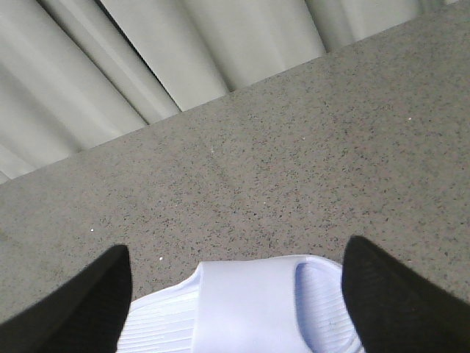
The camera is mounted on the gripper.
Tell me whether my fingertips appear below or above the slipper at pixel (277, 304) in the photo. Above
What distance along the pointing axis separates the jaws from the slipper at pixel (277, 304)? About 0.113 meters
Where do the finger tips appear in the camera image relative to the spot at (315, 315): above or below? Above
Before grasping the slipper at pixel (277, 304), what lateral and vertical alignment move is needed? 0.031 meters to the right, 0.115 meters down
